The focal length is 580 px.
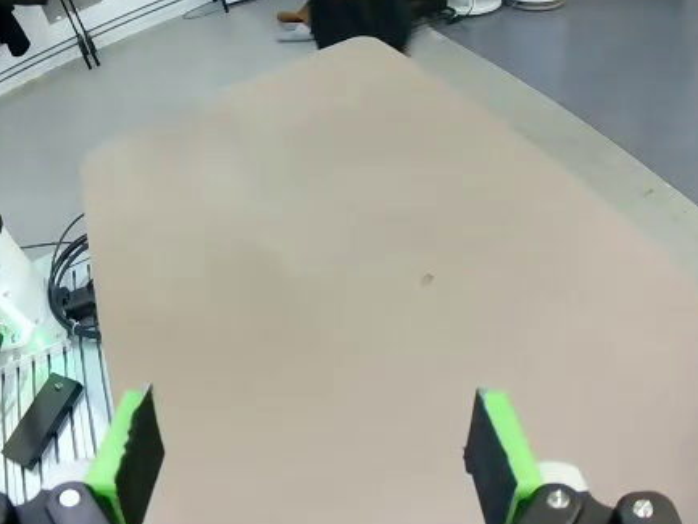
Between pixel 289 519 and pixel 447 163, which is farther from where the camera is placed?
pixel 447 163

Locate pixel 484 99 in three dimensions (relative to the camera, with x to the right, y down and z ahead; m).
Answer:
(0.595, -0.693, 2.375)

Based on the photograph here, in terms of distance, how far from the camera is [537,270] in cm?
58.4

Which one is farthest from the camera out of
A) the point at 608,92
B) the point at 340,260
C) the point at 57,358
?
the point at 608,92

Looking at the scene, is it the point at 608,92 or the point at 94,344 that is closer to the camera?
the point at 94,344

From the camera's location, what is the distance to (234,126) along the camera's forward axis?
884 mm

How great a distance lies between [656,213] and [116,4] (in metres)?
3.628

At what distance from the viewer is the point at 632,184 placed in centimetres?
186.6

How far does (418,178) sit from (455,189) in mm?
53

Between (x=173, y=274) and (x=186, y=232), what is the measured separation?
7.3 centimetres

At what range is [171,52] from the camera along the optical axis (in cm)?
335.9

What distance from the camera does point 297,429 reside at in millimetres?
507

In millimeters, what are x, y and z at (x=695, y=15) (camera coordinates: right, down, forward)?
(2029, -1364, 2664)

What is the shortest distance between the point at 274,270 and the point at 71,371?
38.9 cm

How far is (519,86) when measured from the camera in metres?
2.403

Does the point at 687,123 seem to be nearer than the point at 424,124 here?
No

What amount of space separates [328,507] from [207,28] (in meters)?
3.674

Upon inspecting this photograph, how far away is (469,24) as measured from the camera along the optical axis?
113.57 inches

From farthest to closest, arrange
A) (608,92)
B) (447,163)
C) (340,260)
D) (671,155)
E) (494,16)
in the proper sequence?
(494,16) → (608,92) → (671,155) → (447,163) → (340,260)

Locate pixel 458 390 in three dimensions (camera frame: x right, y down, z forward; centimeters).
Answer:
(10.0, 11.6, 50.7)

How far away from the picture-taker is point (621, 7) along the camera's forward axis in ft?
9.224

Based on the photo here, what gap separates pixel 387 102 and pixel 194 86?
238.1 centimetres

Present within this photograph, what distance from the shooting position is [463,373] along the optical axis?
51.9cm
